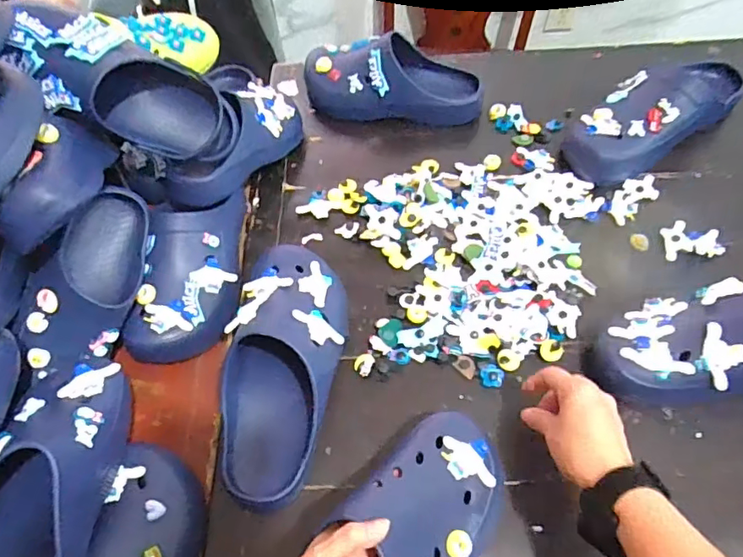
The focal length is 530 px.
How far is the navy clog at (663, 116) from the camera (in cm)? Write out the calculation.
Edges: (571, 171), (728, 63)
True size ≈ 26.4 cm
Size in pixels = √((728 - 571)² + (171 - 63)²) = 191 px
Depth = focal length × true size / size in pixels = 530 × 26.4 / 191 = 73.3 cm
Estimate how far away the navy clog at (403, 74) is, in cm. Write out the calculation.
Edges: (304, 72), (481, 84)
True size ≈ 26.8 cm
Size in pixels = √((481 - 304)² + (84 - 72)²) = 177 px
Depth = focal length × true size / size in pixels = 530 × 26.8 / 177 = 80.2 cm
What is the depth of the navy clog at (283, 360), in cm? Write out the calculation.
Edges: (310, 250), (238, 501)
True size ≈ 29.0 cm
Size in pixels = √((310 - 238)² + (501 - 250)²) = 261 px
Depth = focal length × true size / size in pixels = 530 × 29.0 / 261 = 58.9 cm
